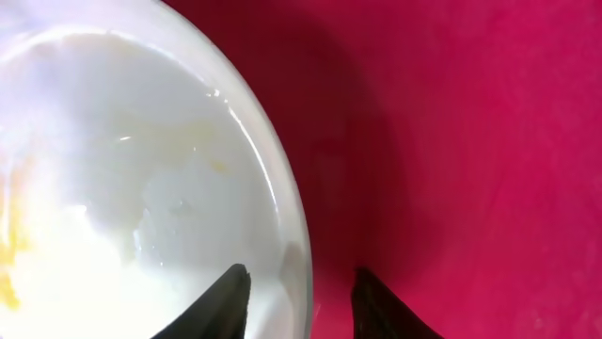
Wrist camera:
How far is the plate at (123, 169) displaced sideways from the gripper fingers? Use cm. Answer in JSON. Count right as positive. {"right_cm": -6.3}
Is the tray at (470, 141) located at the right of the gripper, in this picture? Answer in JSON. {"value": true}
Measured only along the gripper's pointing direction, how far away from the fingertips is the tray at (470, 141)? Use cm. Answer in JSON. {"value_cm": 1.8}
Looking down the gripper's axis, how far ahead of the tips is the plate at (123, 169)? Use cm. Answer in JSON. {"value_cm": 2.8}
